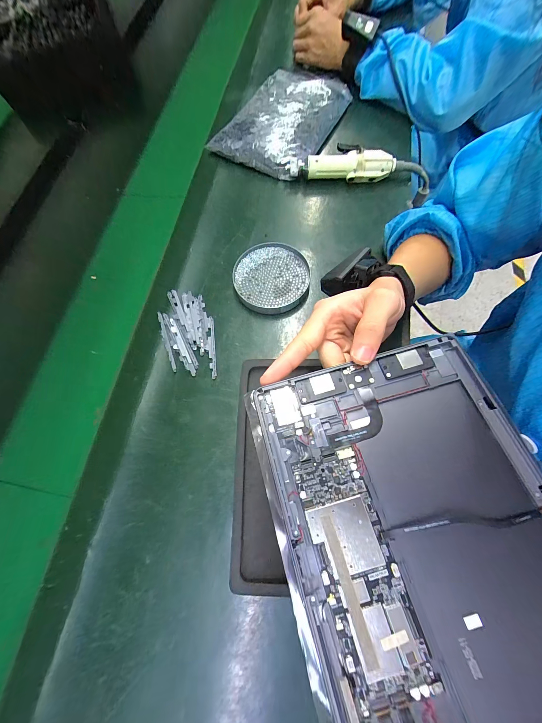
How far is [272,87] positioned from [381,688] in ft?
2.742

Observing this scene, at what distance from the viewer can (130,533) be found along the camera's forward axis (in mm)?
307

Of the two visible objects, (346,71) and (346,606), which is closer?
(346,606)

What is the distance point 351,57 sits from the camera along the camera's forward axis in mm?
550

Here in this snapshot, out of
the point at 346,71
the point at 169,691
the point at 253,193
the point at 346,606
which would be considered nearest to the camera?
the point at 346,606

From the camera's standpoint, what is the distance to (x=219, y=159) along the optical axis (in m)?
0.492

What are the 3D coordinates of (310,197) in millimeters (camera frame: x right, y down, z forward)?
(72, -294, 477)

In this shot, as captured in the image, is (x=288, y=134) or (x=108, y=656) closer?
(x=108, y=656)

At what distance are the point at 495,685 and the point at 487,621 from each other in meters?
0.025

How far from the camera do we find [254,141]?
47.7cm

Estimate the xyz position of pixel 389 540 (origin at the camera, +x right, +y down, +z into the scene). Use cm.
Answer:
(7.4, 11.2, 16.7)

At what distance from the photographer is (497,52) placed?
42.8 cm

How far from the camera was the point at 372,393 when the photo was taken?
206mm

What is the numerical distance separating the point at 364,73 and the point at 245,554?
0.832 m

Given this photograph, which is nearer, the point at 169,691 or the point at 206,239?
the point at 169,691

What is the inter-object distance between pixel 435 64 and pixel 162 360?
695mm

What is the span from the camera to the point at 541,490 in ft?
0.558

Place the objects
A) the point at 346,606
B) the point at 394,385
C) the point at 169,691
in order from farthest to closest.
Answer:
the point at 169,691, the point at 394,385, the point at 346,606

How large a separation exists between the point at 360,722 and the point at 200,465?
0.241 m

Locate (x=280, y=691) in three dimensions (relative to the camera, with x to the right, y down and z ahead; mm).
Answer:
(10, 318, 257)

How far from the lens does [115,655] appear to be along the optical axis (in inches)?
10.77

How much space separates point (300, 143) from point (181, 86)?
2.379ft

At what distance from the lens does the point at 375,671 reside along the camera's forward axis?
142mm
